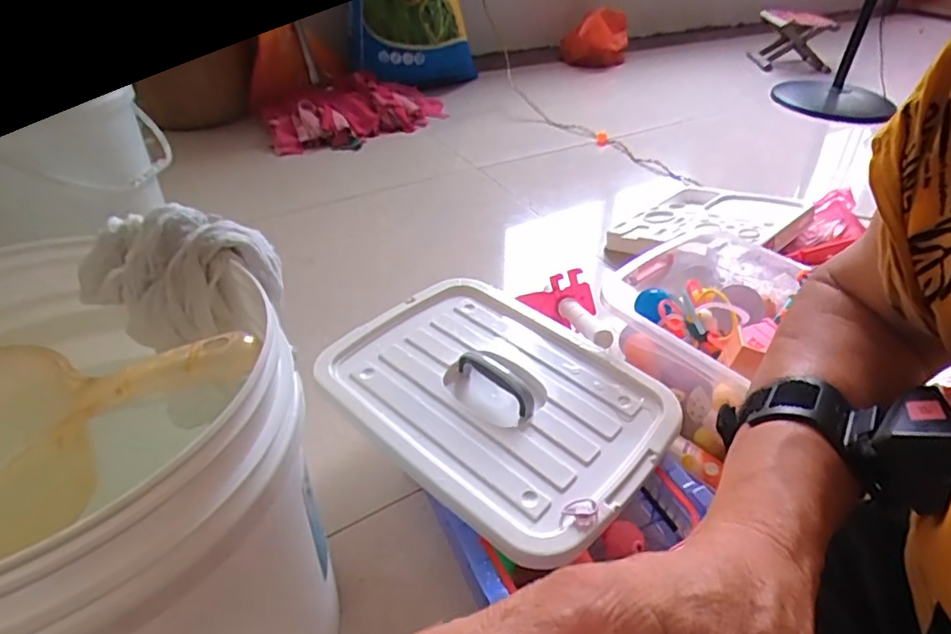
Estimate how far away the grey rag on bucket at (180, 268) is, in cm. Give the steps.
Edge pixels: (78, 277), (283, 277)
Physical span: about 15.4 cm
Span in pixels = 283 - 78 = 205 px
Focal length: about 570 px
Depth = focal length * physical span / span in pixels = 570 * 15.4 / 205 = 42.8 cm
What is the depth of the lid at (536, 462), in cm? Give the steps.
Edge pixels: (380, 315), (621, 511)
Physical span: about 37.1 cm
Span in pixels = sqrt((621 - 380)^2 + (511 - 315)^2) = 311 px
Depth = focal length * physical span / span in pixels = 570 * 37.1 / 311 = 68.0 cm
